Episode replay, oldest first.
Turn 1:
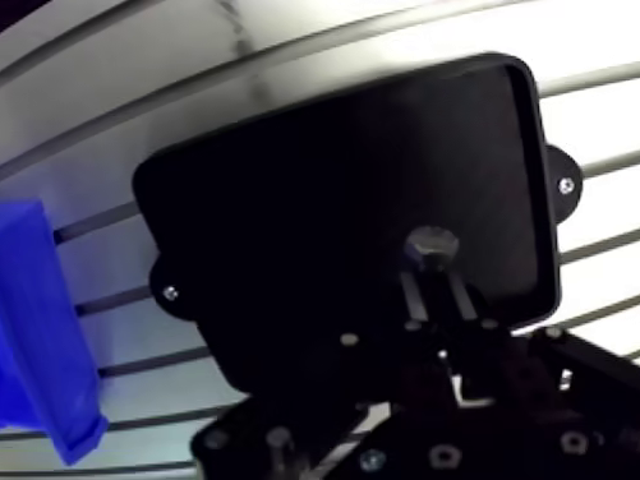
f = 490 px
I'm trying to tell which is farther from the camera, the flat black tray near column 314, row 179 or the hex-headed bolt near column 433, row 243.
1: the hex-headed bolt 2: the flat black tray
2
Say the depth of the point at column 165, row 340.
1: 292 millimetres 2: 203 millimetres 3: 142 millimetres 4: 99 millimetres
1
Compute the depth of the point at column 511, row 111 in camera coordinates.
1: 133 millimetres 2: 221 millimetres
2
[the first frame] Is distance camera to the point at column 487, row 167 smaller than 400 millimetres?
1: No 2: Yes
2
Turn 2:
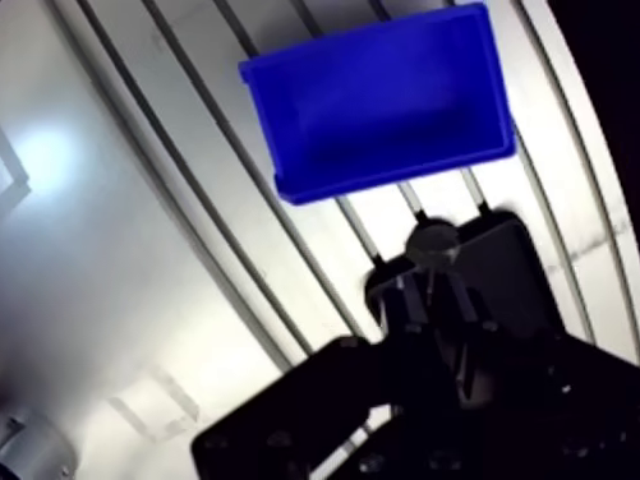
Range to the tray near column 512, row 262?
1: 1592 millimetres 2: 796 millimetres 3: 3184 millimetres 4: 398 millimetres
4
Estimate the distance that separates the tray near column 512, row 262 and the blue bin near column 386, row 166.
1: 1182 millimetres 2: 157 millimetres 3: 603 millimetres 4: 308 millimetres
2
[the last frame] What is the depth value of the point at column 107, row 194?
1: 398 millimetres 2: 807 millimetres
1
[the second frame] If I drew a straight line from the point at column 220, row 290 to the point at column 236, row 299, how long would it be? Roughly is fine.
18 millimetres
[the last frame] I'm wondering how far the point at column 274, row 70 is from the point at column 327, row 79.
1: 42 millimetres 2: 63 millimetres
1
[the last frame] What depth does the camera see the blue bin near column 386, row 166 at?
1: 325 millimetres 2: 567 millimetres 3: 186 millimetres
1
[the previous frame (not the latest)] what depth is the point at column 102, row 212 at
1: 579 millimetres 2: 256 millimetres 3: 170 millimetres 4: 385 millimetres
2
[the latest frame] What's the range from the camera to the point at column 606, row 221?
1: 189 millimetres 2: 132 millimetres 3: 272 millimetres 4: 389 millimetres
4
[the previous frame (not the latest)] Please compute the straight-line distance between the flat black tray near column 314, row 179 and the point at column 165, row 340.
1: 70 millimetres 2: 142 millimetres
2
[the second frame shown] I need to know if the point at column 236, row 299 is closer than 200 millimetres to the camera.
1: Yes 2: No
2
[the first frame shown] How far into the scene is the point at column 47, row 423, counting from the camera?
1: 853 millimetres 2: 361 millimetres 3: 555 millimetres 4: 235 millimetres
4
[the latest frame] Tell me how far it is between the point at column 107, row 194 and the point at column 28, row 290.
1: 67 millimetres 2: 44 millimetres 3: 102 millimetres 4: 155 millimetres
4
